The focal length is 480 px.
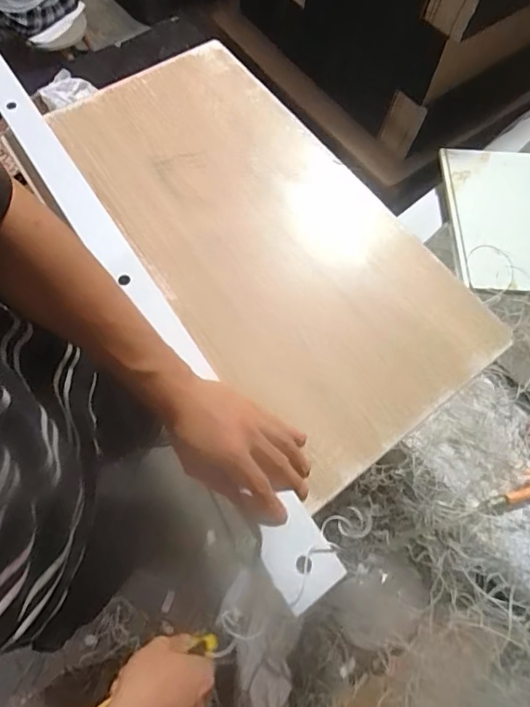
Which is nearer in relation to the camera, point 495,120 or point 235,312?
point 235,312

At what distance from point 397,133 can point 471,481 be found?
1.136 metres

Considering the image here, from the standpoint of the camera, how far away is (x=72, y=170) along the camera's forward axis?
637 millimetres

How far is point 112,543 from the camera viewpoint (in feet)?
4.372

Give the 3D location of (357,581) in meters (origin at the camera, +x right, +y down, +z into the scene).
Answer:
(0.223, 0.540, 1.264)

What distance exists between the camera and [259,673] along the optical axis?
4.012 feet

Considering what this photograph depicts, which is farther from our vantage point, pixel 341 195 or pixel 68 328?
pixel 341 195

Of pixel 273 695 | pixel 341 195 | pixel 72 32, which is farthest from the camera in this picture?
pixel 72 32

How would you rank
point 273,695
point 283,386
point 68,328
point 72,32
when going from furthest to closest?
1. point 72,32
2. point 273,695
3. point 283,386
4. point 68,328

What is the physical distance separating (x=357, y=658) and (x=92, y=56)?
7.269 feet

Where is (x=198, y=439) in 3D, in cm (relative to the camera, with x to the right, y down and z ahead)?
(-6.5, 7.8, 47.8)

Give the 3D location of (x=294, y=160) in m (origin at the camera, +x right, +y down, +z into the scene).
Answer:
(0.043, -0.287, 0.671)

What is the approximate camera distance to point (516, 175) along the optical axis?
1.275 m

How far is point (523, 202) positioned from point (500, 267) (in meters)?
0.217

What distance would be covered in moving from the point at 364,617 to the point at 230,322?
3.111 ft

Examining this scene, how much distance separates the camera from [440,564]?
1.129 meters

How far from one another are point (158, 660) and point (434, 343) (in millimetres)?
429

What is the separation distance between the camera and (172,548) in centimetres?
134.7

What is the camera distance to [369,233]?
631 millimetres

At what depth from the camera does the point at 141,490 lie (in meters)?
1.410

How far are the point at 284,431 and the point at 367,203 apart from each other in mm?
339

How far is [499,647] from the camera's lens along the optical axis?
0.972 metres
